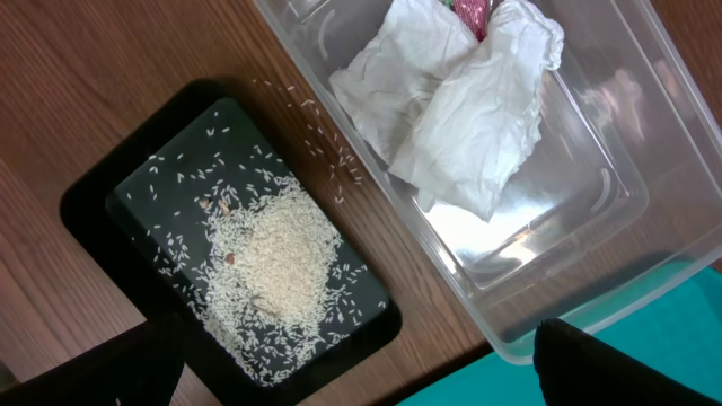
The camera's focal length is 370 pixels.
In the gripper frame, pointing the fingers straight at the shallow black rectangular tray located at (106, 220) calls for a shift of 24 cm left and 9 cm down.
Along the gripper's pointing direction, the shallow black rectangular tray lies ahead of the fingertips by 23 cm.
